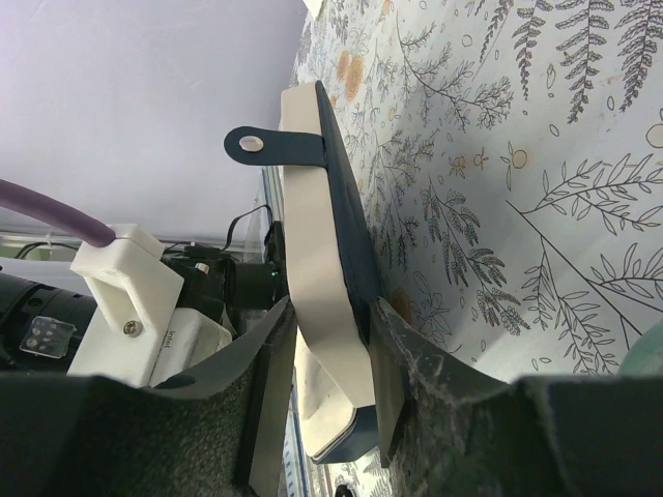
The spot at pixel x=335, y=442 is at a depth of 240 millimetres.
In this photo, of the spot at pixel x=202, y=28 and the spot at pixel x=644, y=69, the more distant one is the spot at pixel x=202, y=28.
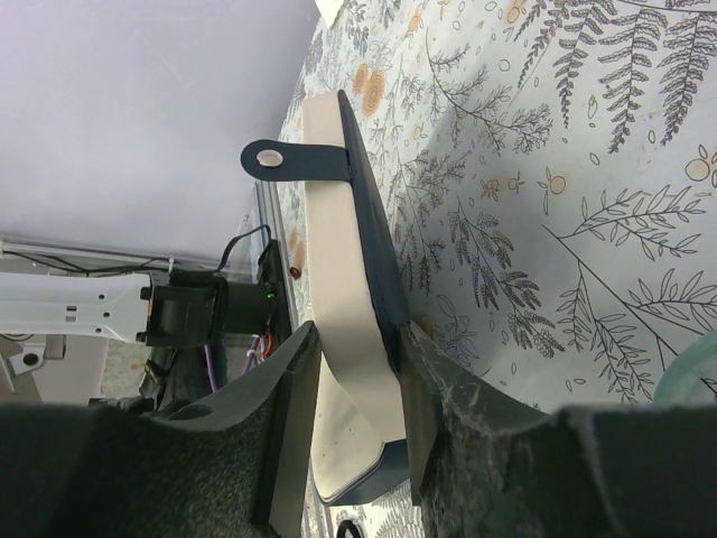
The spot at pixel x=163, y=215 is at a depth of 766 millimetres.
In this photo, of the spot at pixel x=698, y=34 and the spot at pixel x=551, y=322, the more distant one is the spot at pixel x=551, y=322.
